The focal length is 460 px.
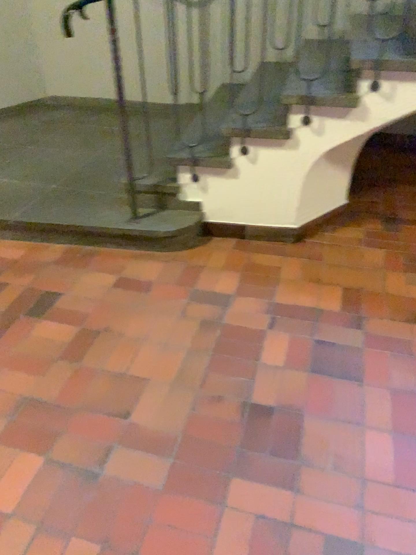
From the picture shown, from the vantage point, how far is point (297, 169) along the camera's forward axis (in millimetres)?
2404

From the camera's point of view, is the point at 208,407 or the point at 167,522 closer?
the point at 167,522

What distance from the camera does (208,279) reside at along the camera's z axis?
236cm

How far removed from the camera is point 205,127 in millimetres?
2934

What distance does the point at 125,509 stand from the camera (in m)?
1.39

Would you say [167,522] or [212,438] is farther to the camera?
[212,438]

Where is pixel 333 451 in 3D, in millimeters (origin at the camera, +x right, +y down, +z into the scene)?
(426, 603, 1544)

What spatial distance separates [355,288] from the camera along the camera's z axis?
2268 mm

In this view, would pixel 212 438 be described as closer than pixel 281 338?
Yes

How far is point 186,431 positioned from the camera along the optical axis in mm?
1620

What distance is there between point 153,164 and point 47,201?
26.9 inches

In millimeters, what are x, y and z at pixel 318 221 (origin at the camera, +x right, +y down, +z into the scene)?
(688, -311, 2836)

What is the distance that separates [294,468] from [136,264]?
1371 millimetres

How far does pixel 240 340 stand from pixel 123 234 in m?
0.98

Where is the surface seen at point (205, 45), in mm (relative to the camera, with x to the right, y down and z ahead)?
(-11, -1870, 3801)

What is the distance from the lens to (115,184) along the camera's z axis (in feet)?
9.62

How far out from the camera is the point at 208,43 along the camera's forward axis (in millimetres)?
3783

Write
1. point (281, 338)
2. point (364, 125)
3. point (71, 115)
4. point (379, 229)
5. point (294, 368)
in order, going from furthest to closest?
point (71, 115) > point (379, 229) > point (364, 125) > point (281, 338) > point (294, 368)

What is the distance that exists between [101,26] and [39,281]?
9.08 ft

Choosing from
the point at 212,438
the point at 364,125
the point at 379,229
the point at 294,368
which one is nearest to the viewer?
the point at 212,438

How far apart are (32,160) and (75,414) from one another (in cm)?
228

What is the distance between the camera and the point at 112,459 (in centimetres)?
153

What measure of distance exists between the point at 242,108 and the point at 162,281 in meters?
1.37
